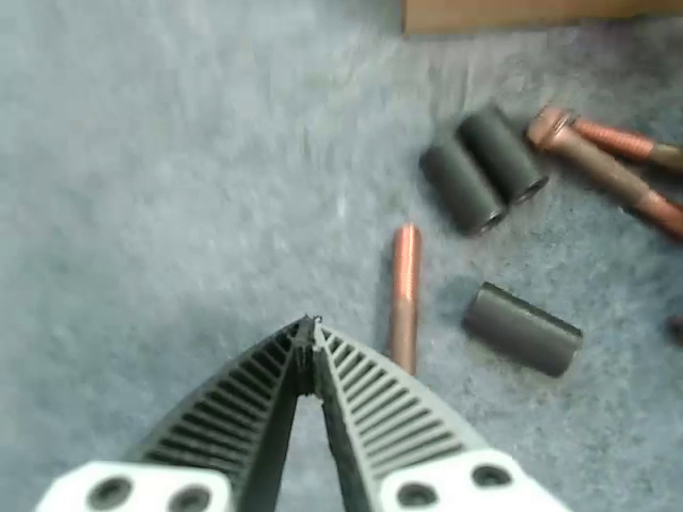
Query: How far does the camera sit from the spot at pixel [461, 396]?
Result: approximately 163 millimetres
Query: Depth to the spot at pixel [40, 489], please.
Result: approximately 178 millimetres
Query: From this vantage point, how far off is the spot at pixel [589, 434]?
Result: approximately 154 millimetres
